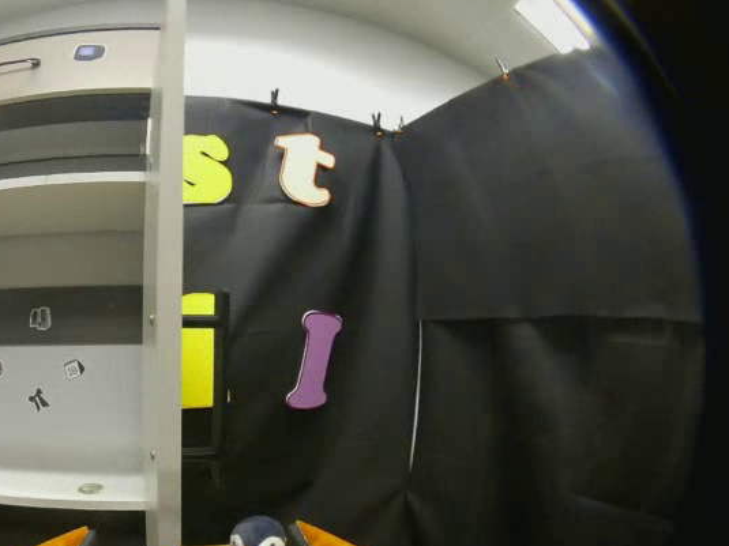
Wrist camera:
(1) Which is the closer of the two, pixel (420, 440) or pixel (67, 501)? Answer in a sentence.
Solution: Pixel (67, 501) is the nearer one.
(2) How far do you reckon pixel (67, 501) is from pixel (401, 486) in centimetres? Tell me briefly.
Solution: Around 106.0 centimetres, point to point.
(3) So is pixel (398, 294) further from the camera than 300 centimetres, would you say? Reply YES or NO.
Solution: NO.
(4) How far back from pixel (121, 115) is pixel (66, 155) along the optical axis in centimetres? Tell me briefly.
Solution: Just about 8.5 centimetres.
(5) Say the depth of pixel (401, 486). (in centimetres) Answer in a sentence.
Solution: It's roughly 114.7 centimetres from the lens.
(6) How far is pixel (420, 440) from pixel (121, 115) in centimetres? Answer in a sentence.
Solution: I'd say 119.1 centimetres.
(7) Depth to pixel (248, 293), please. (in centimetres) Answer in a sentence.
Solution: The camera is 101.7 centimetres from pixel (248, 293).
(8) Estimate the true distance between pixel (248, 293) and pixel (66, 155). (in centimetres) Tell me briefly.
Solution: Just about 58.6 centimetres.
